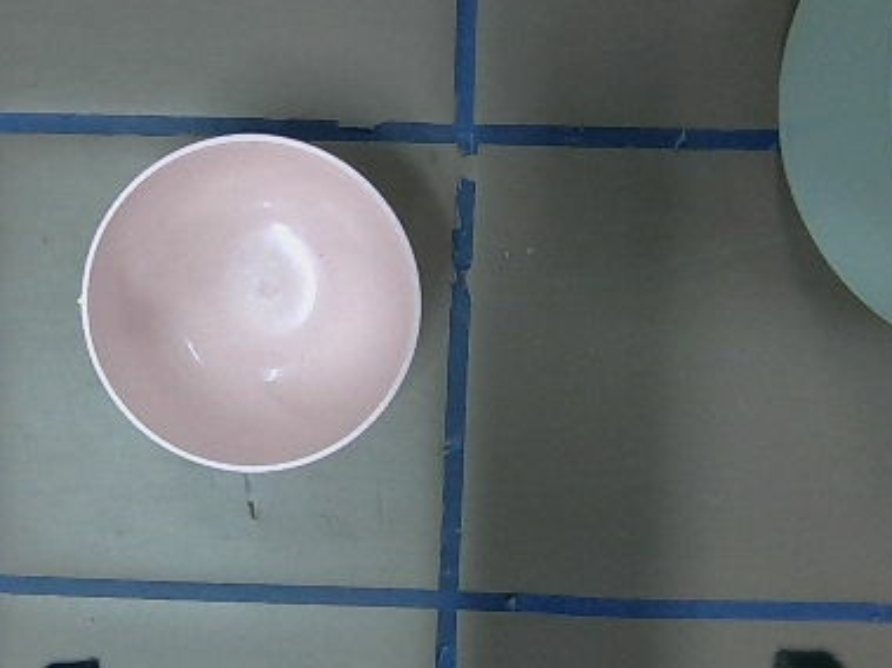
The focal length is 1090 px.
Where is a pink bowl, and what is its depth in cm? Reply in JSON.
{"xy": [253, 297], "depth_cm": 53.6}
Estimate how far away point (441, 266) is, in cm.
54.1
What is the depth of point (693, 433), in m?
0.547
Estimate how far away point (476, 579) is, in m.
0.559
